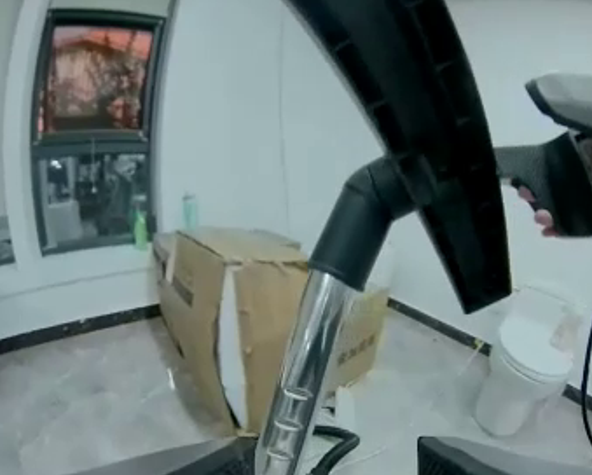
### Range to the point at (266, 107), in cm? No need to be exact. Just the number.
182

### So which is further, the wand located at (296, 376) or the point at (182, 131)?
point at (182, 131)

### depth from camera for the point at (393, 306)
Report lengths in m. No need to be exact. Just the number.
1.99

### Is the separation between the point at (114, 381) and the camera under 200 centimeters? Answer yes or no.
Yes

